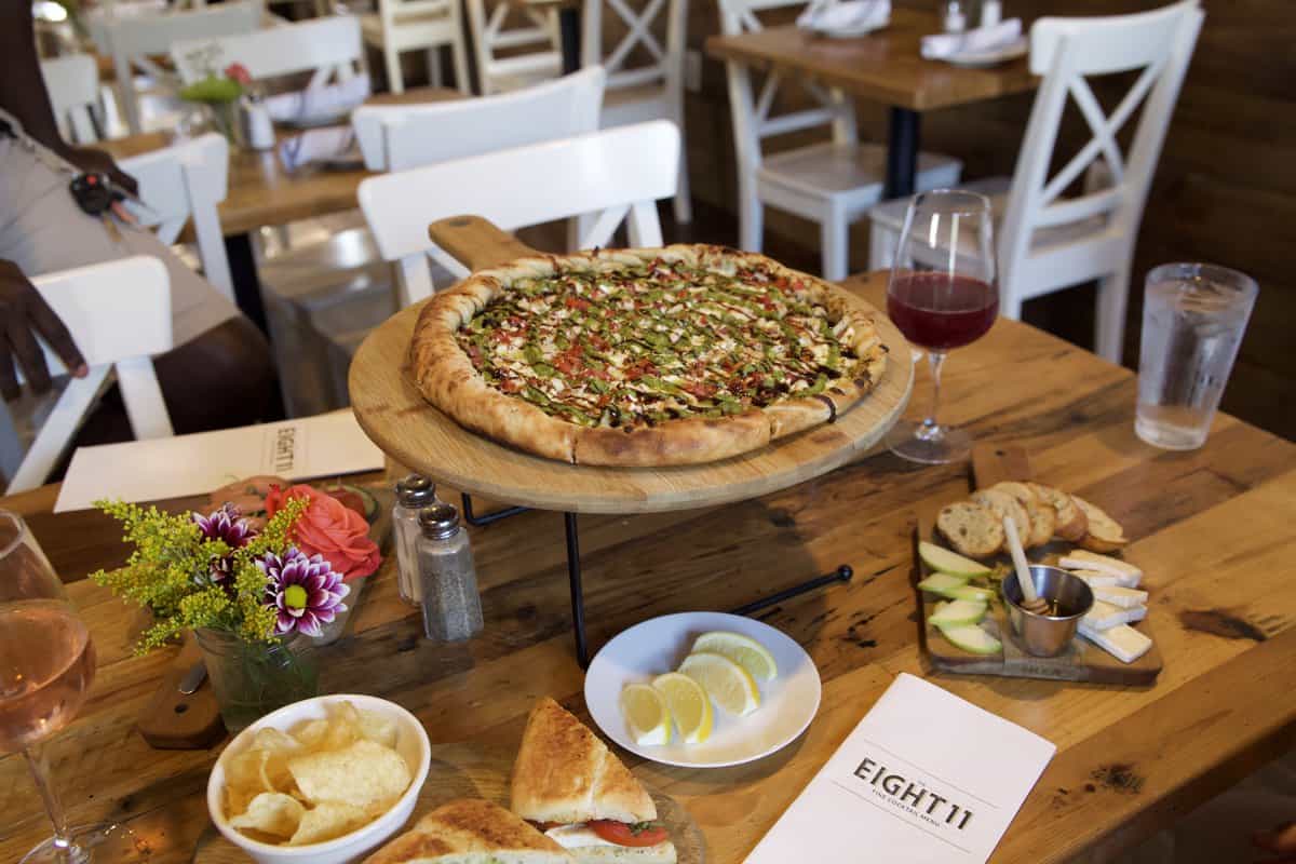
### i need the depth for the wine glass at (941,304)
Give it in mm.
1356 mm

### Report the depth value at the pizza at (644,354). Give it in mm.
1245 mm

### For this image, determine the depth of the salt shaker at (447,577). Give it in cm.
116.3 cm

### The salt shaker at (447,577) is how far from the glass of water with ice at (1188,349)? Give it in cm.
60.7 cm

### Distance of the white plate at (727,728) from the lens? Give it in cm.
110.6 cm

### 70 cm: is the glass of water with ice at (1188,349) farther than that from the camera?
yes

